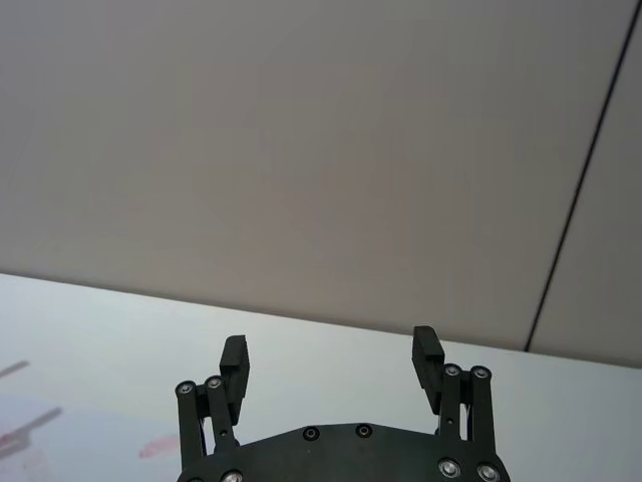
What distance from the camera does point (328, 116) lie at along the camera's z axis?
40.1 cm

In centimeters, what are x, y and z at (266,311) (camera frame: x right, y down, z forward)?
(-7.2, 8.9, 49.9)

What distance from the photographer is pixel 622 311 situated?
0.433m

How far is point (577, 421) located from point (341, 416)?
223 mm

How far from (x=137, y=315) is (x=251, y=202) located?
0.612 ft

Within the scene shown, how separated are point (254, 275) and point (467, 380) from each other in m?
0.367

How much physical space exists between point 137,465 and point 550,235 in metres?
0.439

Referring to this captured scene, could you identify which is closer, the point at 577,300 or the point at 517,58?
the point at 517,58

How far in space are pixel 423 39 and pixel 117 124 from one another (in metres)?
0.333

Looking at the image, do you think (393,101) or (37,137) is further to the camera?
(37,137)

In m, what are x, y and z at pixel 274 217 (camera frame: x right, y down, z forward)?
(-0.055, -0.027, 0.451)

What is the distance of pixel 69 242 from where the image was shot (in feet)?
1.652

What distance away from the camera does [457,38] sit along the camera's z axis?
0.360 meters

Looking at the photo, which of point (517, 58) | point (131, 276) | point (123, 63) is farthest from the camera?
point (131, 276)

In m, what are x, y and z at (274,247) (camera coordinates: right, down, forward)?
(-0.057, 0.008, 0.465)

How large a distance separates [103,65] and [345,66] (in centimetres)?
25.5

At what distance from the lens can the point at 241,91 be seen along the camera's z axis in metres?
0.402

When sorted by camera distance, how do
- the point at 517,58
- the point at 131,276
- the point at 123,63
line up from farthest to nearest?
the point at 131,276
the point at 123,63
the point at 517,58

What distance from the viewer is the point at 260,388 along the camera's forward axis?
1.229ft

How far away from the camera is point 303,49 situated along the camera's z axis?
1.246 ft

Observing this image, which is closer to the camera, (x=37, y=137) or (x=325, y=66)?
(x=325, y=66)

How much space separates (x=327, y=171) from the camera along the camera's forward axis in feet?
1.386

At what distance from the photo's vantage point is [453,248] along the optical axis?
43.6 centimetres
